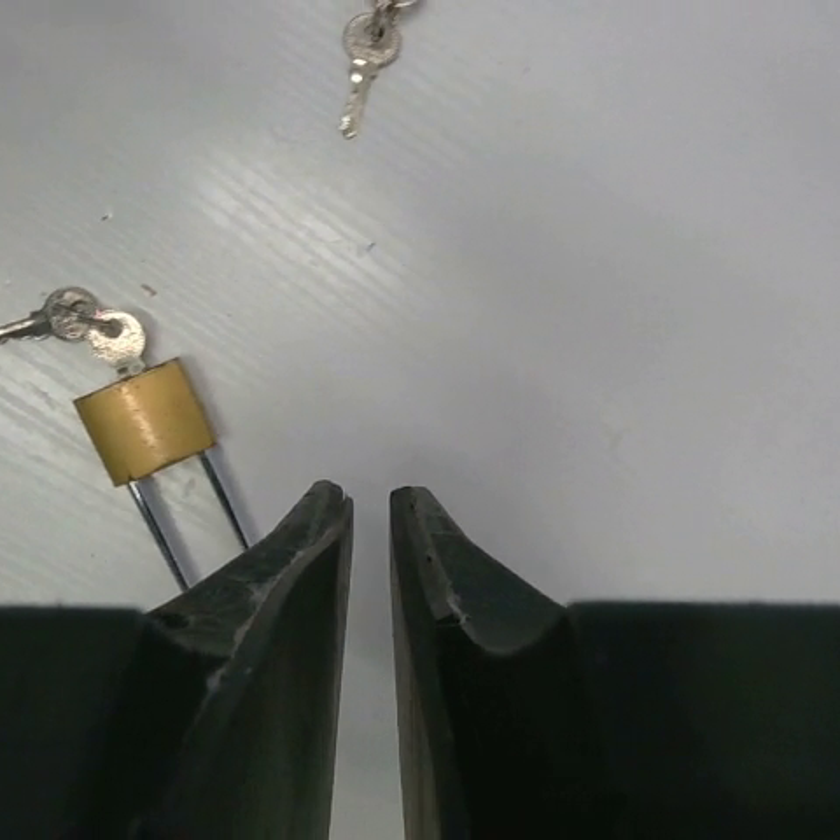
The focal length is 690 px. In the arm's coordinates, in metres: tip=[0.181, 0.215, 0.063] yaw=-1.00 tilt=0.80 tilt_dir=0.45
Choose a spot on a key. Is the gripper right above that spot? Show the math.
Key: pixel (371, 51)
Spot straight below the gripper: (351, 466)
Gap right in the image ~ 0.006 m
Gap up in the image ~ 0.116 m
Image right, in the arm's axes = (cos(yaw), sin(yaw)) = (cos(-1.00), sin(-1.00)) = (0.540, -0.841)
Image up, in the arm's axes = (-sin(yaw), cos(yaw)) = (0.841, 0.540)
Move = gap right * image right + gap up * image up = 0.006 * (0.540, -0.841) + 0.116 * (0.841, 0.540) = (0.101, 0.058) m
Target = tip + move = (0.181, 0.215) + (0.101, 0.058) = (0.282, 0.273) m
Distance to move = sqrt(0.101**2 + 0.058**2) = 0.116 m
Lined up (within 0.02 m)? 0.116 >= 0.02, so no
